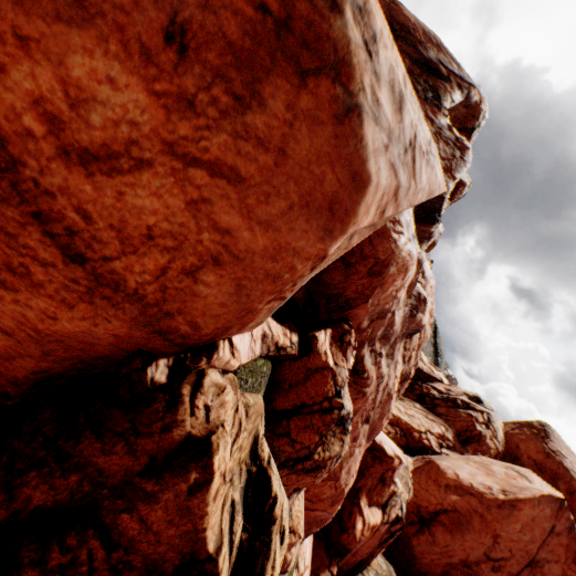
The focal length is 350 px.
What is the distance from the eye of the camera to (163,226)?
210 centimetres

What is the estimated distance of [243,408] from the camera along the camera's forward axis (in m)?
3.76

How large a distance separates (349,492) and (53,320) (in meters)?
16.6

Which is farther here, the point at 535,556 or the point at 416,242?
the point at 535,556

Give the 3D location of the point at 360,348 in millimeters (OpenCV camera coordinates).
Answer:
(1233, 1036, 6067)

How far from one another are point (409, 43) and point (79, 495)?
356 inches

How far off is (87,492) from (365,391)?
17.0 ft

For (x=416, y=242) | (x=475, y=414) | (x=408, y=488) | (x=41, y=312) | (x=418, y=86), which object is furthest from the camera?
(x=475, y=414)

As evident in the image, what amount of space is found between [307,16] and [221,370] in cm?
272

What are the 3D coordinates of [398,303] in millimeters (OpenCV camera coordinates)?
(1953, 277, 6359)

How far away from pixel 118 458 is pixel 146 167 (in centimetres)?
197

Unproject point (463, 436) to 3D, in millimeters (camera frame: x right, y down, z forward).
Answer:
(17859, 15106, 36847)

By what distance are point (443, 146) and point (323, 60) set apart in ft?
18.1

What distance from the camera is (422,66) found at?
24.0ft

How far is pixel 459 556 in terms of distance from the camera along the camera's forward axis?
23836 millimetres

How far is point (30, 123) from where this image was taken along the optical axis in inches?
71.6

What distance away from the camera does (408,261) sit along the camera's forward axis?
5.51 meters

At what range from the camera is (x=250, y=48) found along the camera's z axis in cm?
178

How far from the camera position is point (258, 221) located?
2.24 meters

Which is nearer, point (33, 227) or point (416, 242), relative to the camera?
point (33, 227)

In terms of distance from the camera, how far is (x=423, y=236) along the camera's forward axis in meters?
6.83

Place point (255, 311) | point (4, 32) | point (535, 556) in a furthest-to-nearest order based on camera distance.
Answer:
point (535, 556) > point (255, 311) > point (4, 32)

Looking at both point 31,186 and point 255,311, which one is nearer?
point 31,186
